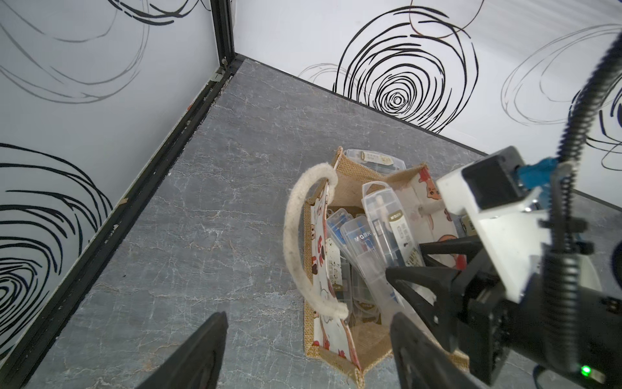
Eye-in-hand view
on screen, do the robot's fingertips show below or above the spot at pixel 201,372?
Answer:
The robot's fingertips appear above the spot at pixel 201,372 in the camera image.
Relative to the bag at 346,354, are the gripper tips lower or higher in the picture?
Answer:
The gripper tips are higher in the picture.
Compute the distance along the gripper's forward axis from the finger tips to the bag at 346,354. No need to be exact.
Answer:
Still 5 cm.
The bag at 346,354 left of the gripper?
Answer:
No
